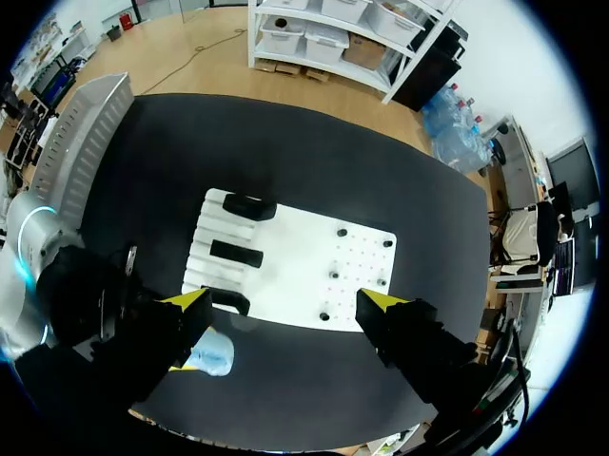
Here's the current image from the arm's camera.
Depth reading at the spot at (192,148)? (in mm) -> 281mm
what's the real distance the spot at (326,355) to the spot at (192,148)
(in mm) -> 383mm
The spot at (444,282) vs the spot at (326,355): is the first one farther from the camera? -> Yes
What is the distance between the camera and the spot at (306,356)? (in mm) -> 245mm
What distance separates the spot at (324,295) from the camera? (in mm) -> 260mm
